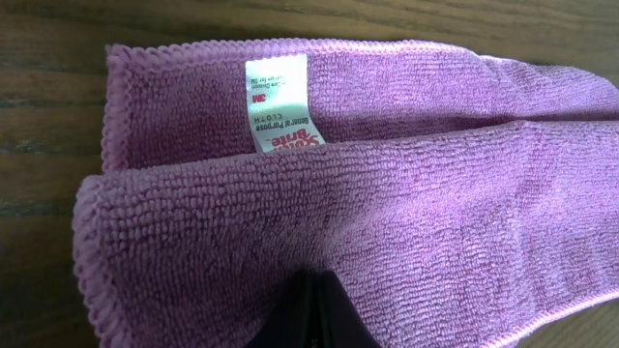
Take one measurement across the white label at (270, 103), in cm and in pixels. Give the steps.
True size ≈ 1.9 cm
Edges: (248, 107), (306, 99)
Size in pixels = sqrt((306 - 248)^2 + (107 - 99)^2) = 59 px
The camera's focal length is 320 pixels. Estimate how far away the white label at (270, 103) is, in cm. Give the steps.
Distance = focal length * true size / size in pixels = 320 * 1.9 / 59 = 10.3 cm
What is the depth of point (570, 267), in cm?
13.5
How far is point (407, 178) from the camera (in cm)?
9.6
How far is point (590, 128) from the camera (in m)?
0.14
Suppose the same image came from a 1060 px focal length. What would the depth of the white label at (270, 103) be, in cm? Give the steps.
Distance = focal length * true size / size in pixels = 1060 * 1.9 / 59 = 34.1 cm
